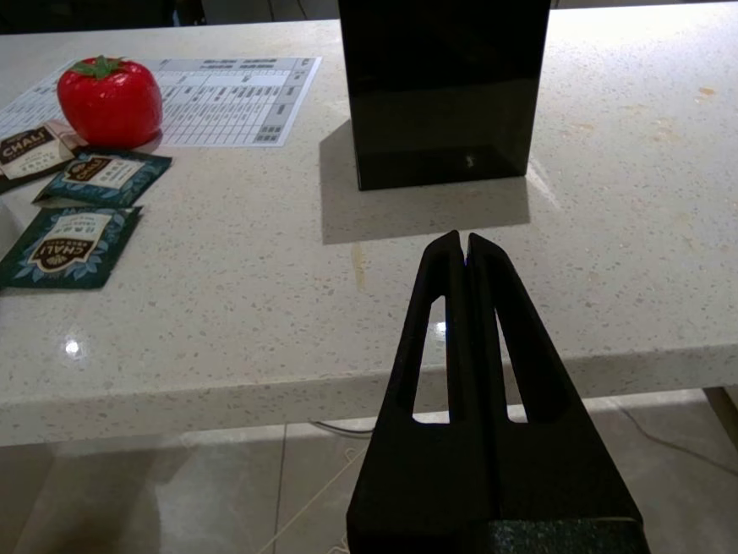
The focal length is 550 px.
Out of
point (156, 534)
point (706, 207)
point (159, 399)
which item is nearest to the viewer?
point (159, 399)

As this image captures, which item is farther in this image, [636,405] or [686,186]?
[636,405]

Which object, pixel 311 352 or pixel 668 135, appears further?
pixel 668 135

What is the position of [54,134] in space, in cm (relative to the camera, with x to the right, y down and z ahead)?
(-23.5, -10.7, 43.4)

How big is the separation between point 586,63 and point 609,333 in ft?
1.28

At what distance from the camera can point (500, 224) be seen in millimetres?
372

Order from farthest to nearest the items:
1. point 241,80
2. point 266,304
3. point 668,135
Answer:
point 241,80, point 668,135, point 266,304

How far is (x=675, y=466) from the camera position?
3.674 feet

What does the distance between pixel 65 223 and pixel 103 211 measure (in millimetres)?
23

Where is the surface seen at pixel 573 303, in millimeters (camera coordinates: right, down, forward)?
(120, 15, 312)

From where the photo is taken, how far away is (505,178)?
41.2 cm

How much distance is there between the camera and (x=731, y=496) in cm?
106.3

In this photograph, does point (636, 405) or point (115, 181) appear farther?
point (636, 405)

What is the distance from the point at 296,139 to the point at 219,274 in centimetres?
17.8

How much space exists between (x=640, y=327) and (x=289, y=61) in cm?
49.0

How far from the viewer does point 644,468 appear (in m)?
1.13

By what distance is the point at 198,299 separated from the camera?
327 mm

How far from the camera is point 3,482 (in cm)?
118.6

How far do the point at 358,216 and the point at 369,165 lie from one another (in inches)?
1.41

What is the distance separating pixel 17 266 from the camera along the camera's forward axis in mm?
312

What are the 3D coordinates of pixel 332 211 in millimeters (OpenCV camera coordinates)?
(-24, -46, 392)

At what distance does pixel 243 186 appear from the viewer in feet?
1.39

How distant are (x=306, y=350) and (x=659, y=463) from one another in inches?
44.49
